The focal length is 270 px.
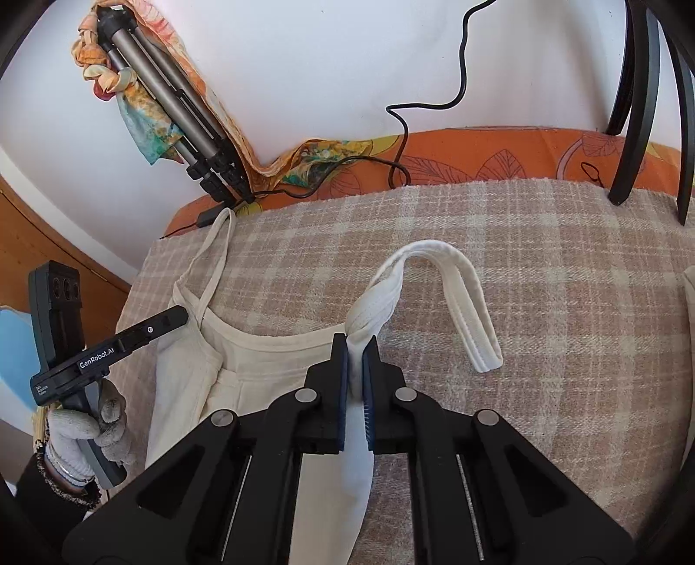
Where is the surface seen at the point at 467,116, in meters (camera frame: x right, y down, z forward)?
(0.104, -0.139, 0.190)

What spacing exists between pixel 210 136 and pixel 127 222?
684mm

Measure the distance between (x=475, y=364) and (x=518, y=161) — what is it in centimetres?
15.3

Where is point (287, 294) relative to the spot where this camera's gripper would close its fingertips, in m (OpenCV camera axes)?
(-0.044, -0.022, 0.055)

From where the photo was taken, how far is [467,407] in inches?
4.01

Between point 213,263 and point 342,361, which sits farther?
point 213,263

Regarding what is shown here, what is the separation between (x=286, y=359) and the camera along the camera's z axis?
0.156 metres

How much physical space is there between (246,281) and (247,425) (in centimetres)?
16.0

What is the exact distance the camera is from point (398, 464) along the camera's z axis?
101 millimetres

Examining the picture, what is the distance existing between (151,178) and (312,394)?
1.728 feet

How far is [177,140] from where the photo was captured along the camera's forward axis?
223mm

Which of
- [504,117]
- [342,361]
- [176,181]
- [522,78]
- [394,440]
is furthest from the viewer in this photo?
[176,181]

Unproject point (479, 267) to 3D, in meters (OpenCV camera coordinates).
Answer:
(0.071, -0.004, 0.133)

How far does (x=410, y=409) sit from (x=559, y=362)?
0.082 meters

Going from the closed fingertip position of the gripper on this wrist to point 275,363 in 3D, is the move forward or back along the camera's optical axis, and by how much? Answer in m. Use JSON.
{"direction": "forward", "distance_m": 0.028}

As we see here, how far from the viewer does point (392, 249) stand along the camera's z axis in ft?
0.539

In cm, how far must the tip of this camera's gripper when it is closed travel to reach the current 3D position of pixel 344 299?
3.9

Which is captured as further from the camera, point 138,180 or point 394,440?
point 138,180

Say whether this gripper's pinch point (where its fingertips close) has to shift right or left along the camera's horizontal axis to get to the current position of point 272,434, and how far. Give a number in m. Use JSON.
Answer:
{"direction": "left", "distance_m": 0.021}

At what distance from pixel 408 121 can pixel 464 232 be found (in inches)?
5.26

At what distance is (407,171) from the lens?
18.8 centimetres

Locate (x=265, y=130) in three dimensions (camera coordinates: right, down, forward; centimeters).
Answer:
(-9.3, -16.0, 25.8)

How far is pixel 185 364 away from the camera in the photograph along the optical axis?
182 mm

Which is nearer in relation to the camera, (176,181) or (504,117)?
(504,117)

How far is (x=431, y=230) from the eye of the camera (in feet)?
0.520

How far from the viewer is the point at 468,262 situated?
128mm

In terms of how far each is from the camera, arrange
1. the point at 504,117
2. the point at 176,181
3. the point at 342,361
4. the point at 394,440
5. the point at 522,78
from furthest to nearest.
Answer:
the point at 176,181, the point at 504,117, the point at 522,78, the point at 342,361, the point at 394,440
